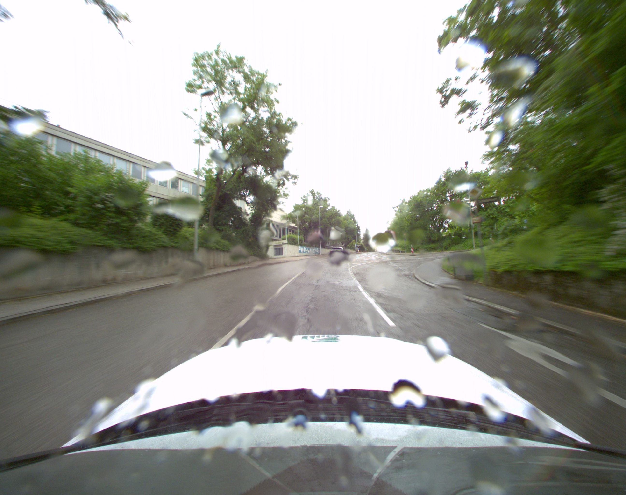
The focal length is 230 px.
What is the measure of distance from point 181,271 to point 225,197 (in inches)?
532

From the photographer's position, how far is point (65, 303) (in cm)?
590

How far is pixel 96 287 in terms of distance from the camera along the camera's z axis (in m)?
8.44

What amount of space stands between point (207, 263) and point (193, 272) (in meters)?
2.43

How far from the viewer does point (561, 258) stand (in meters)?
5.89

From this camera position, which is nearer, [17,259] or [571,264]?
[571,264]

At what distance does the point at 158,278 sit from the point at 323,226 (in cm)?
4263

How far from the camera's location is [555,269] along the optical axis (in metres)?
5.96

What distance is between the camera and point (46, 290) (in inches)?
284

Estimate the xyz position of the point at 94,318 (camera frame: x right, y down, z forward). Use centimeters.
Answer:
(-491, 157, 516)

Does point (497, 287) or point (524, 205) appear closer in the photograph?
point (497, 287)

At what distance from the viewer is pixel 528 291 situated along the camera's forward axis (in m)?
6.80

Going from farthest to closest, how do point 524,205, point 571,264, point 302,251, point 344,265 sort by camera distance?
point 302,251, point 344,265, point 524,205, point 571,264

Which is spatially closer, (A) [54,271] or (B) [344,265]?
(A) [54,271]

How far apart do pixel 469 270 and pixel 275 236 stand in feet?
168

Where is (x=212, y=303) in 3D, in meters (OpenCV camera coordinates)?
(-2.96, 1.59, 6.63)

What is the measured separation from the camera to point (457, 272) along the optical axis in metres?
10.3

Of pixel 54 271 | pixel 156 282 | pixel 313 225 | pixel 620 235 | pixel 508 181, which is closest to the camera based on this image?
pixel 620 235

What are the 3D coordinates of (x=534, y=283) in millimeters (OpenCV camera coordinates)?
(6124, 1045, 6604)

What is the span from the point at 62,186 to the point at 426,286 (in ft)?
67.4

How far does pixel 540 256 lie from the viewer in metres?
6.44

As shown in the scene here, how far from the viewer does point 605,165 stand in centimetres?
486

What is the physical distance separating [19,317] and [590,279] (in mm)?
12310
